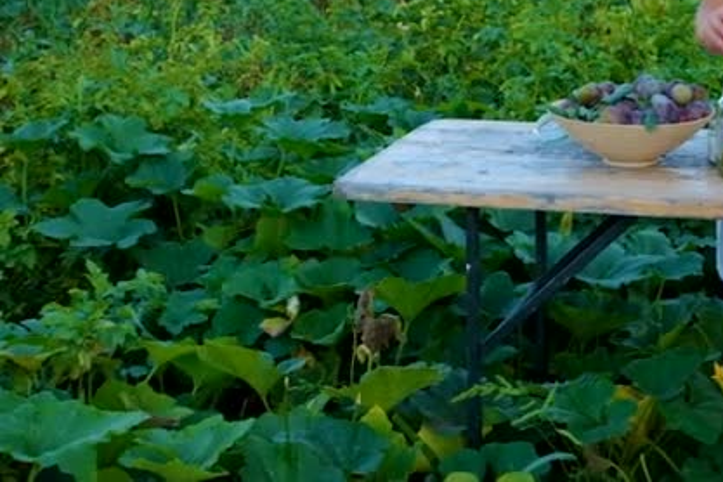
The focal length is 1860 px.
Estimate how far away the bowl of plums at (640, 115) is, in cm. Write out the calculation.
Opposite edges: (557, 124), (711, 101)
Actual size: about 28.5 cm
Apparent size = sqrt((711 - 557)^2 + (124 - 101)^2) = 156 px
Distance from the camera = focal length * actual size / apparent size = 1860 * 28.5 / 156 = 339.8 cm
